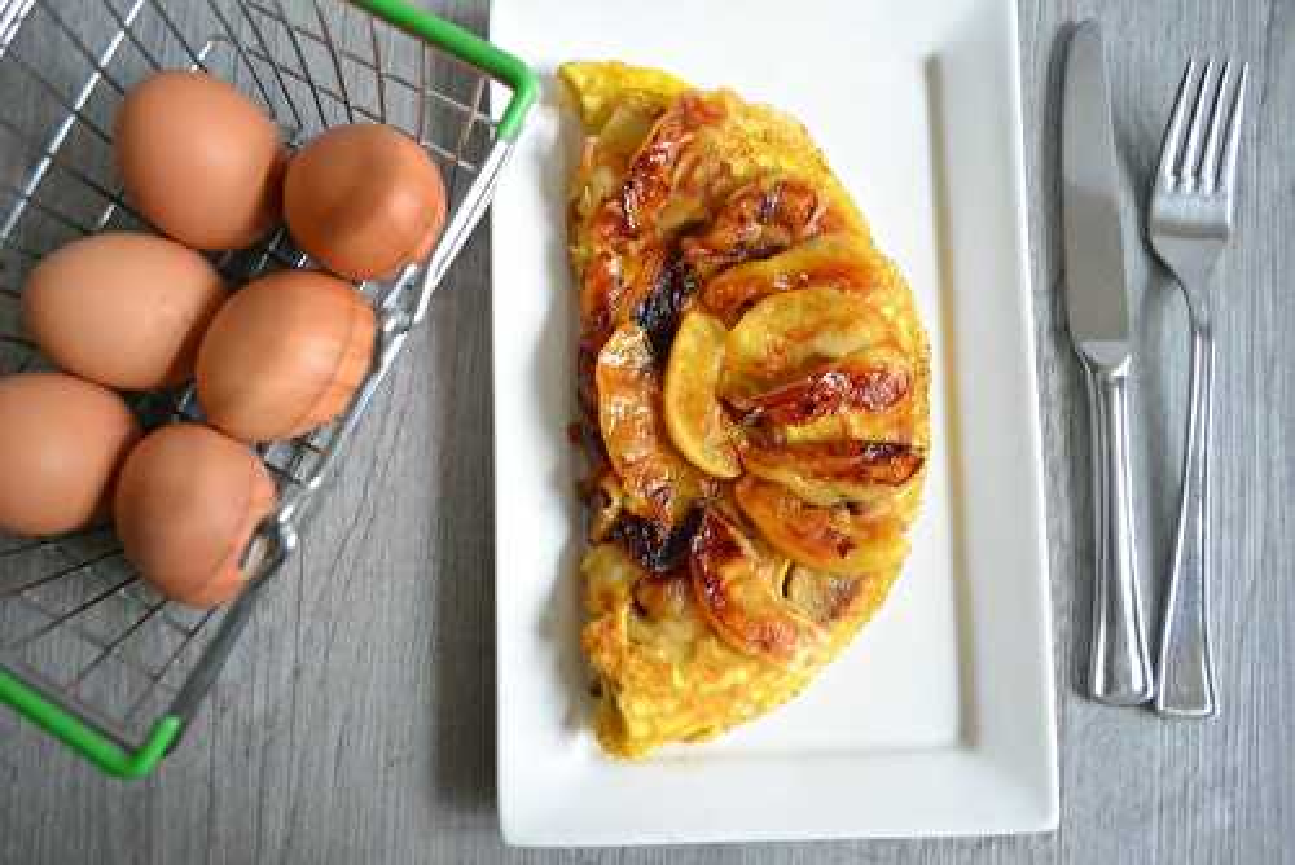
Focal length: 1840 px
Input: Would you mind estimating how wide the folded omelette at (731, 405) is? Report lengths in centimeters. Round it.
Output: 10 centimeters
Input: How wide is the caramelized apple slice at (641, 431) from the gripper's point of view? Report lengths in centimeters. Round it.
Output: 2 centimeters
Input: Okay, and how long is the silver fork at (1190, 262)? Report lengths in centimeters. Round it.
Output: 21 centimeters
